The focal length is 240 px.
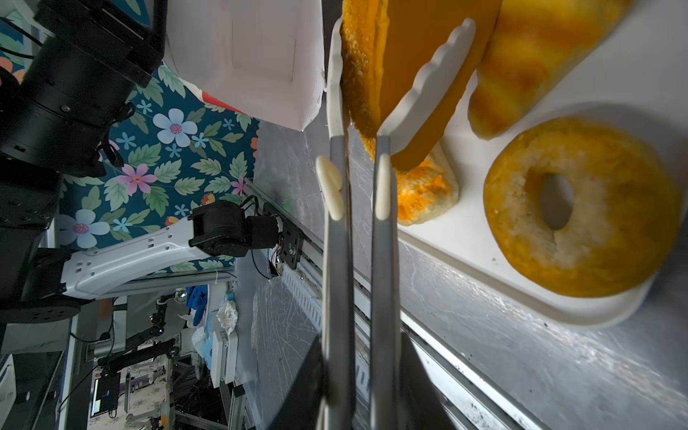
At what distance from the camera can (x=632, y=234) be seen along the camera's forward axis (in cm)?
11.3

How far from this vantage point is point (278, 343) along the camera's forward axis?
0.502 m

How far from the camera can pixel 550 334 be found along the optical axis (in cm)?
16.7

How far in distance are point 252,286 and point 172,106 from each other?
474mm

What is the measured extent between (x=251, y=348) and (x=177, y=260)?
343 millimetres

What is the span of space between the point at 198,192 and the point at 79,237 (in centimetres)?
26.1

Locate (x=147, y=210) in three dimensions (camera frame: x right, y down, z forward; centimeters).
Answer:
(-56.8, 0.6, 64.3)

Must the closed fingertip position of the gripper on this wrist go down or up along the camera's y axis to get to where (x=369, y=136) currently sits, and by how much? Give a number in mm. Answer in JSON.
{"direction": "up", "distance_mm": 83}

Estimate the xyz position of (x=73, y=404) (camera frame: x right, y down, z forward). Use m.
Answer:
(-0.777, 0.496, 0.655)

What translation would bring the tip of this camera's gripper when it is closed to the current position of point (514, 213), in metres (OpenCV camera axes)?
(0.100, -0.048, 0.060)

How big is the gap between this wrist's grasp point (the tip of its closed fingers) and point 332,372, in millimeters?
31

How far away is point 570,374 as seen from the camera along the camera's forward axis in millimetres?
158

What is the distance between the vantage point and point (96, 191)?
570 mm

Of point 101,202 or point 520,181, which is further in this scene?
point 101,202

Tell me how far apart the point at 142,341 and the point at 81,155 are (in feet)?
4.111

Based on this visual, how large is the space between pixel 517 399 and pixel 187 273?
0.840m

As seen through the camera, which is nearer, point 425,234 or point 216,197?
point 425,234

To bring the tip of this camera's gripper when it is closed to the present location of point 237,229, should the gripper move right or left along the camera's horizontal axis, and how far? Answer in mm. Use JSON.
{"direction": "left", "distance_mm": 211}

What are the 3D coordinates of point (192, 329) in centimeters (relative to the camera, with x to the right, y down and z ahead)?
(-80.7, 54.8, 115.7)

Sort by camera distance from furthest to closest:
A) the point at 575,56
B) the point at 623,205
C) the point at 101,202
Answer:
the point at 101,202
the point at 575,56
the point at 623,205

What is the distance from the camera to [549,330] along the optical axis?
0.168 metres

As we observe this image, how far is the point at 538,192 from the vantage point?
15.7cm

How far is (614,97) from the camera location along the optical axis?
0.144 metres

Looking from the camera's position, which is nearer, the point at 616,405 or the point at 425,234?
the point at 616,405

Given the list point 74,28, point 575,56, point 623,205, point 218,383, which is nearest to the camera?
point 623,205

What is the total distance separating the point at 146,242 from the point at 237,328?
461 millimetres

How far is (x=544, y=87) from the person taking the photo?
154 mm
